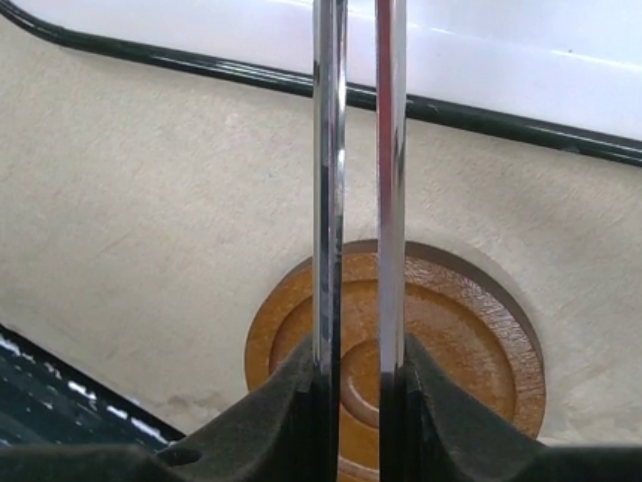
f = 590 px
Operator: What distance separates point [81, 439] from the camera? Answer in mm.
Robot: 273 mm
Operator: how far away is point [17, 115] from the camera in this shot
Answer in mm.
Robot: 219 mm
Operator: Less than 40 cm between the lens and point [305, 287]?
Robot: yep
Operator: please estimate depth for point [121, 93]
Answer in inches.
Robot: 8 in
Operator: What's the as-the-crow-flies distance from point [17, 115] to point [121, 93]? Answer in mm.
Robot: 44 mm
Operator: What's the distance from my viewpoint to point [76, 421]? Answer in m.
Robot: 0.27 m
